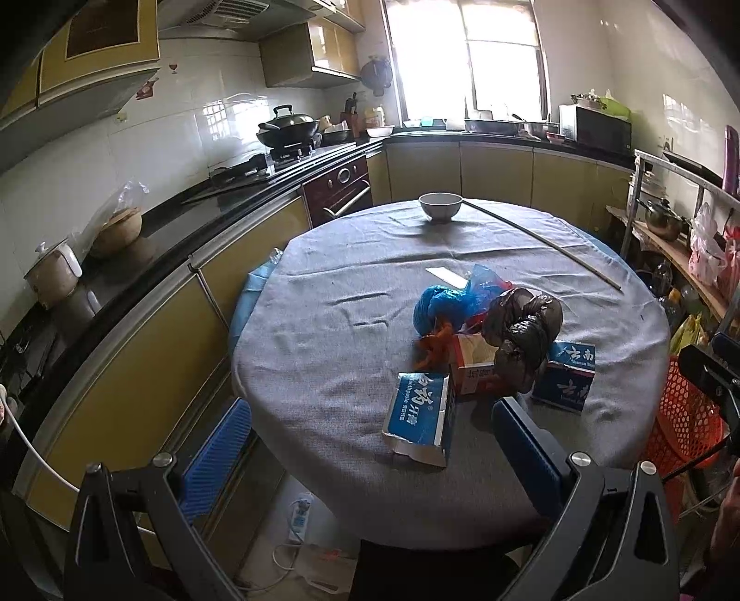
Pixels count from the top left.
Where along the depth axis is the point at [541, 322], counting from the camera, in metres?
0.26
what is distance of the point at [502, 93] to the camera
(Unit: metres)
1.42
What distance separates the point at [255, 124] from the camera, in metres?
1.16
